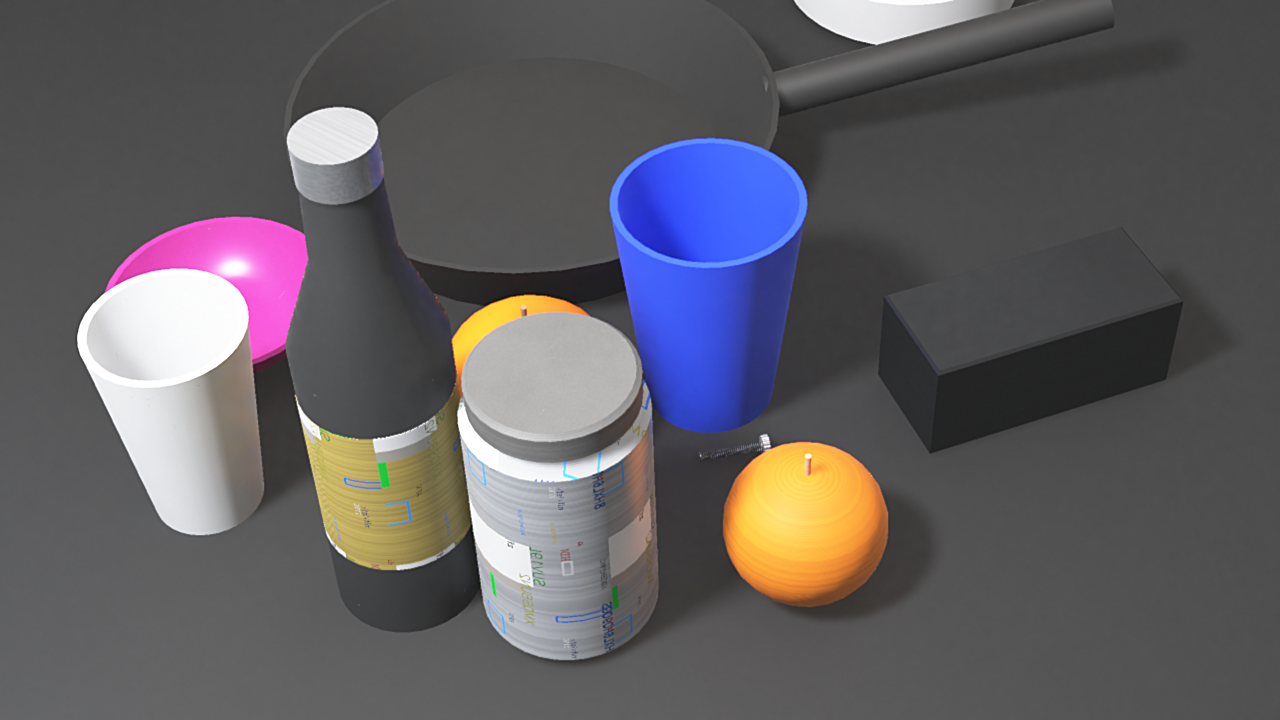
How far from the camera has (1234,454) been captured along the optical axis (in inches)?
33.79

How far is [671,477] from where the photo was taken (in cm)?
85.9

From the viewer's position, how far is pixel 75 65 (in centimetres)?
108.0

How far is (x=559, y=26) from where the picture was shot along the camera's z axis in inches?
41.74

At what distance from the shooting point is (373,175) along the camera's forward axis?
664 millimetres

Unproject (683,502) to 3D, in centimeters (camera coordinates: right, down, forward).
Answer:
(1.8, 6.0, 84.9)

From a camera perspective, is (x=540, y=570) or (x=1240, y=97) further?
(x=1240, y=97)

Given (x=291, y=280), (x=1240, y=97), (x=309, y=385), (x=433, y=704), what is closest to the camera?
(x=309, y=385)

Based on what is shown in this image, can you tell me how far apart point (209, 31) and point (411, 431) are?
452 mm

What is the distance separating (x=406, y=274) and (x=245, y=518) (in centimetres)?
19.6

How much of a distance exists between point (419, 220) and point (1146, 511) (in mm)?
372

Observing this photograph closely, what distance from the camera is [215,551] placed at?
2.748 feet

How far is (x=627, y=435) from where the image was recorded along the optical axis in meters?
0.72

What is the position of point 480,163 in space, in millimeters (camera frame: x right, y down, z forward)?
(-80, -99, 1005)

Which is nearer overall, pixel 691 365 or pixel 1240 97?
pixel 691 365

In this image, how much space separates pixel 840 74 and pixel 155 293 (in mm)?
354

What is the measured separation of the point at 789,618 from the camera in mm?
804
